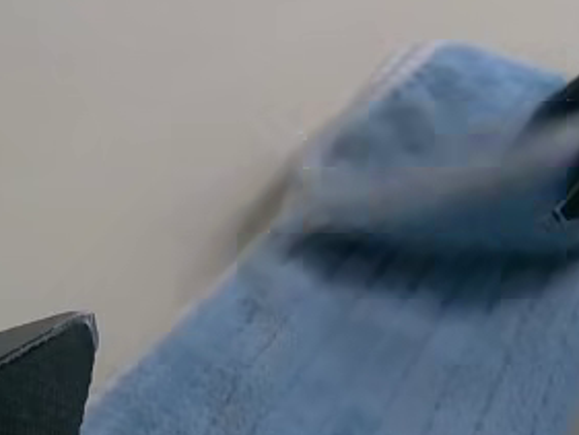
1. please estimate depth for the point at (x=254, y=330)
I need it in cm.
23.1cm.
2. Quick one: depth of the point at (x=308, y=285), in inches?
Roughly 9.9in from the viewpoint.
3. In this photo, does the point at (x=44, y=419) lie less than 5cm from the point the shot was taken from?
No
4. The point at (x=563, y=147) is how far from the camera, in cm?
About 24.8cm from the camera.
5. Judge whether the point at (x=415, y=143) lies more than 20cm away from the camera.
Yes
